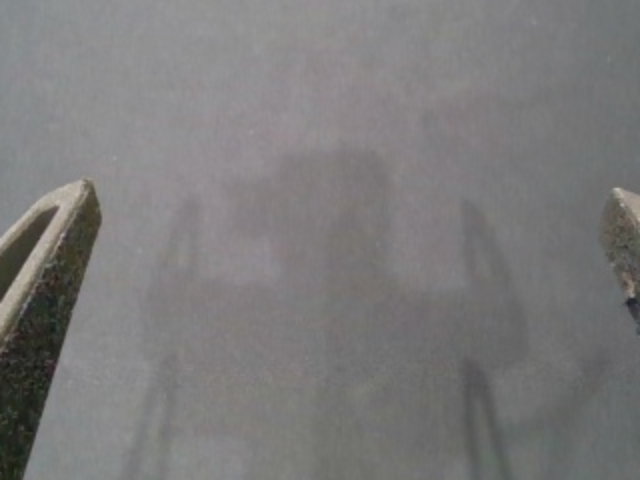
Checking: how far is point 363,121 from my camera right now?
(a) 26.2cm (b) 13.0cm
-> a
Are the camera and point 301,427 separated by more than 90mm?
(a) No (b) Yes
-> b
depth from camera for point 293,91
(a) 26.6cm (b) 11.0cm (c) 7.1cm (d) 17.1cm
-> a
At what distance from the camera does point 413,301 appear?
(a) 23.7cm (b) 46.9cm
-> a
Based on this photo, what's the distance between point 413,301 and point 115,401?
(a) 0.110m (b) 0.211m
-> a
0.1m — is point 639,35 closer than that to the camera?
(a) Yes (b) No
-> b
